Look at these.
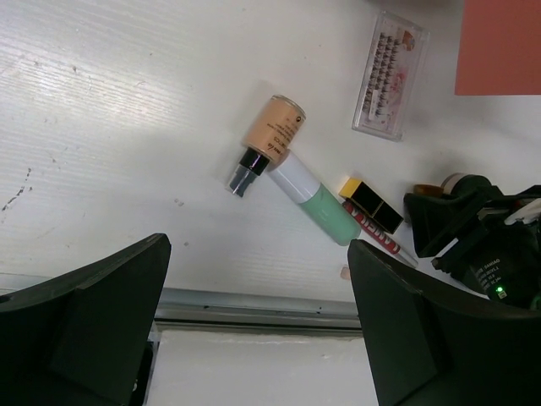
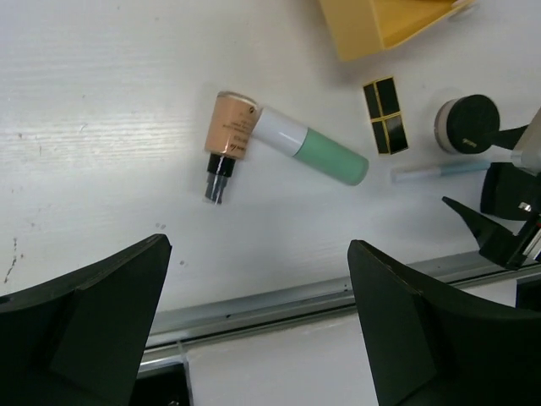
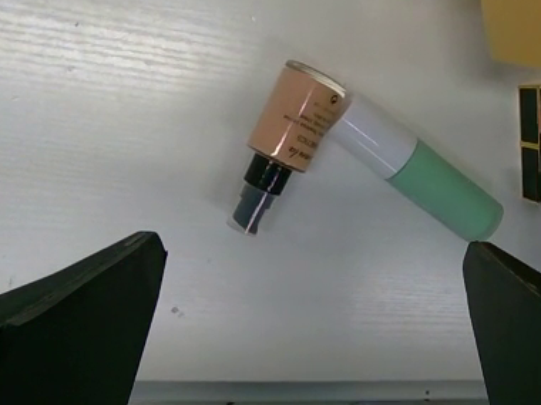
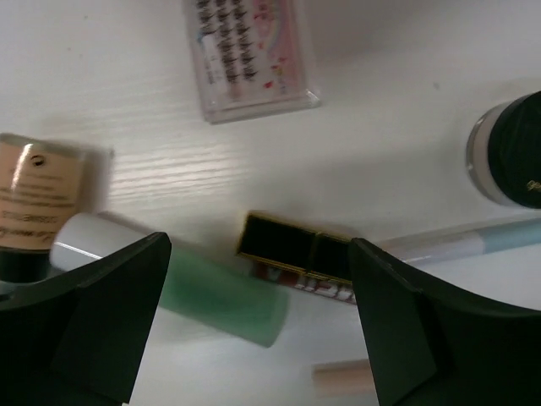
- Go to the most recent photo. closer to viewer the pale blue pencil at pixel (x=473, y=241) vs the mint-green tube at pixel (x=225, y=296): The mint-green tube
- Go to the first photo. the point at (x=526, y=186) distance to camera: 456 millimetres
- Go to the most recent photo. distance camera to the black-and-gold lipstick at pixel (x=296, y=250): 167 millimetres
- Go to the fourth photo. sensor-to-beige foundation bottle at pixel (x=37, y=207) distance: 149 millimetres
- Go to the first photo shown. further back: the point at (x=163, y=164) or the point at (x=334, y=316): The point at (x=334, y=316)
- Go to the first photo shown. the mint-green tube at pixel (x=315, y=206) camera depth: 319 millimetres
